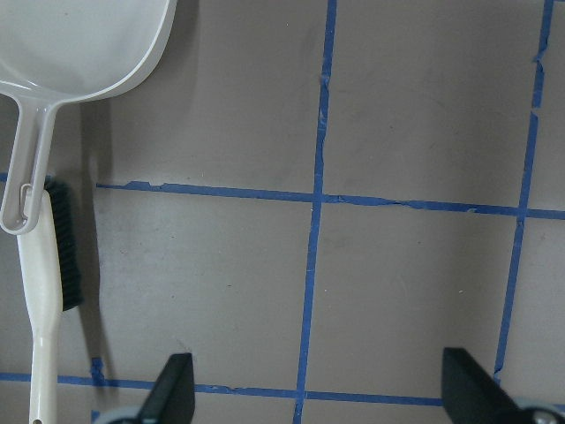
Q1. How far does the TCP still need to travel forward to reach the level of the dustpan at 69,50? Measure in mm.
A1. Around 301 mm to go.

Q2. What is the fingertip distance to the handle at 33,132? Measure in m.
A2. Something like 0.359 m.

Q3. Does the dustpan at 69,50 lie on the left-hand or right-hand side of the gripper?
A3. Confirmed: left.

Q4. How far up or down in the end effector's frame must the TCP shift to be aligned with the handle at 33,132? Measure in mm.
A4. The up/down offset of the handle at 33,132 from the tool axis, in the gripper frame, is 107 mm up.

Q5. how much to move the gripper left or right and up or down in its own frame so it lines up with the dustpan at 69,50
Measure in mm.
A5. The gripper should go 244 mm to the left and 199 mm up.

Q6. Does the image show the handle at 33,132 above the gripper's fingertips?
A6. Yes.

